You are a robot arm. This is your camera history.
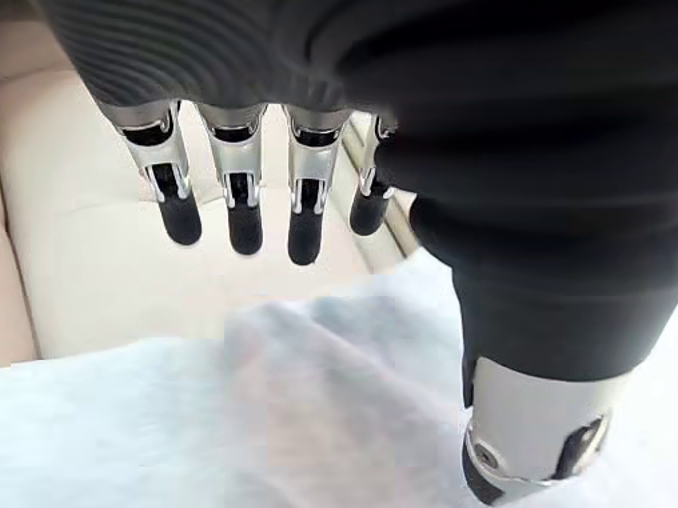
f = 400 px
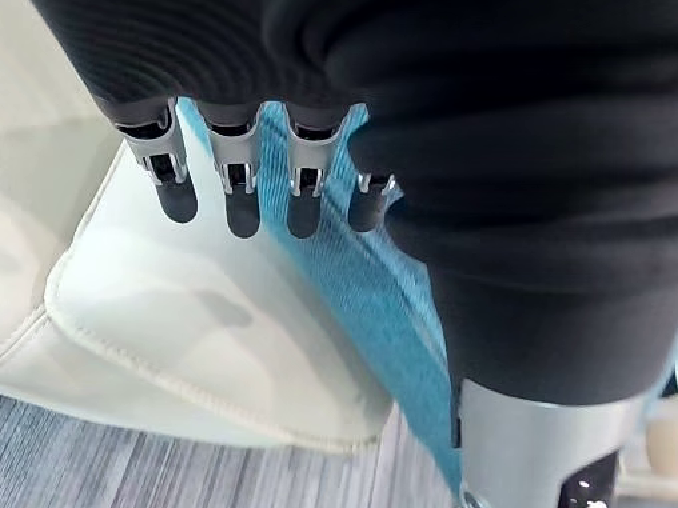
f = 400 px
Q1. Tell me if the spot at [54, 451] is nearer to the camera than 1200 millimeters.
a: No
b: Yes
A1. b

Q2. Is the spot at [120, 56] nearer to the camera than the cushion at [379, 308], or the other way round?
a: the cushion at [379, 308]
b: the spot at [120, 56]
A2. b

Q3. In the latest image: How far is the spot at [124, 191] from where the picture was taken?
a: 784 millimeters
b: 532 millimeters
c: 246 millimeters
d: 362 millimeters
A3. c

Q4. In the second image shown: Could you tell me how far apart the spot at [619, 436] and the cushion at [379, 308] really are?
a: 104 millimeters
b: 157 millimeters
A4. b

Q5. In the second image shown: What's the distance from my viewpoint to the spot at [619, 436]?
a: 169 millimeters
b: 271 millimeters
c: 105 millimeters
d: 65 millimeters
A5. d

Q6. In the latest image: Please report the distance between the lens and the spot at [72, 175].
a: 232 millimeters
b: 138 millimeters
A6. a

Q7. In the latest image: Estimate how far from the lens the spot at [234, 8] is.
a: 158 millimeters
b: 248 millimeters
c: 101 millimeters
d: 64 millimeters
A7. d

